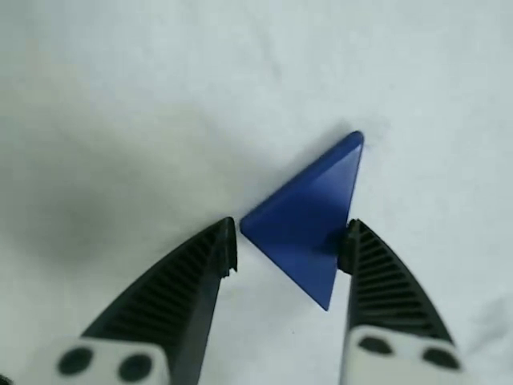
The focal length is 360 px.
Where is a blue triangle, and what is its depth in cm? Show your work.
Position in the image: (296, 228)
Endpoints: (261, 203), (346, 221)
Span in the image = sqrt((346 - 261)^2 + (221 - 203)^2) = 87 px
Actual span ≈ 3.4 cm
Depth = focal length * actual span / span in the image = 360 * 3.4 / 87 = 14.1 cm
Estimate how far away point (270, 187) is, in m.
0.140
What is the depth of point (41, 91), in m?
0.119
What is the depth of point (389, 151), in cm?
14.4
